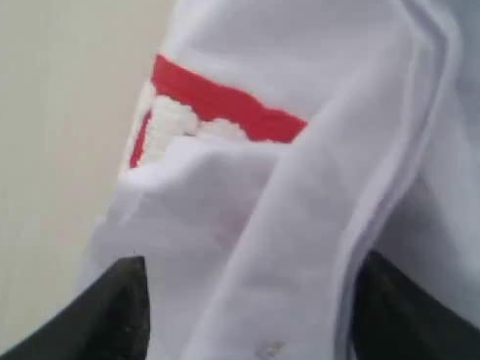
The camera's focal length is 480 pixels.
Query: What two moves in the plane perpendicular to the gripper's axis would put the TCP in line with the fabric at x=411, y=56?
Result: right by 4.5 centimeters; up by 5.3 centimeters
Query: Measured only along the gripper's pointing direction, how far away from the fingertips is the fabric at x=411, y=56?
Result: 3.3 centimeters
